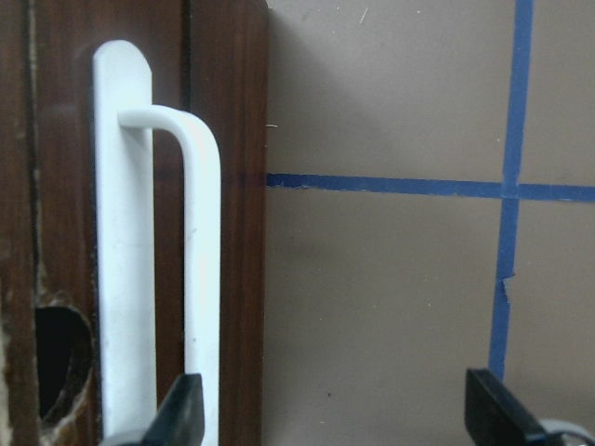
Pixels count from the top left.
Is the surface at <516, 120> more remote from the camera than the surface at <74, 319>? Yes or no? Yes
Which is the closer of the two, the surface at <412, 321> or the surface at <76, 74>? The surface at <76, 74>
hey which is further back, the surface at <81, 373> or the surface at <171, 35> The surface at <171, 35>
